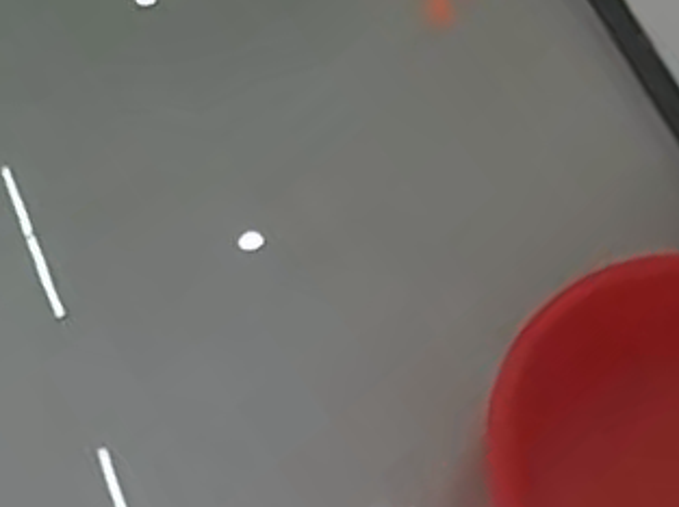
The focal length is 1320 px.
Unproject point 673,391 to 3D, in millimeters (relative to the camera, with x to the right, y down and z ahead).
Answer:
(355, 146, 1414)

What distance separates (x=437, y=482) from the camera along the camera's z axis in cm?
144.0

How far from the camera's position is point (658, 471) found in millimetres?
1409

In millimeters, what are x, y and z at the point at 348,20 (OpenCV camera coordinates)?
(14, -371, 2084)

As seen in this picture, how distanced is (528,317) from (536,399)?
0.294ft

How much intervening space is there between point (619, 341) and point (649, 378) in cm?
5.0

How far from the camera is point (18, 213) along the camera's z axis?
180.1 centimetres

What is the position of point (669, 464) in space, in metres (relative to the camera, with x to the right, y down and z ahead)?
(0.347, 0.222, 1.407)

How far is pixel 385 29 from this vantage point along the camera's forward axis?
2.095 meters

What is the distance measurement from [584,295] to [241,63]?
60.9 cm

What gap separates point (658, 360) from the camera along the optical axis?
1.418 m

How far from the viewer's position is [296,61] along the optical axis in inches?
69.30

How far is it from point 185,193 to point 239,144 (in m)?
0.131

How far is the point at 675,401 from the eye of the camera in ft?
4.632

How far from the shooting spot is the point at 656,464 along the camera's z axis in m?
1.409

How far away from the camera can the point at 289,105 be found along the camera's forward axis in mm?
1766

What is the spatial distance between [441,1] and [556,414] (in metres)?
0.829
